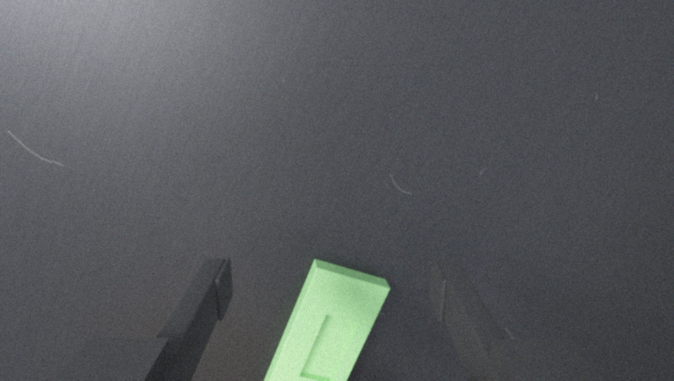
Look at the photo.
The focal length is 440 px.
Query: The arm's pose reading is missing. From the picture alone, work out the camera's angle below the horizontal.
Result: 69 deg.
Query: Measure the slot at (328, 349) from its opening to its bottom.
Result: 4 millimeters.
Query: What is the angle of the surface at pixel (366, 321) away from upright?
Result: 90 deg.
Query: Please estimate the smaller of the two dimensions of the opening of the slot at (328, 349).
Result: 19 millimeters.
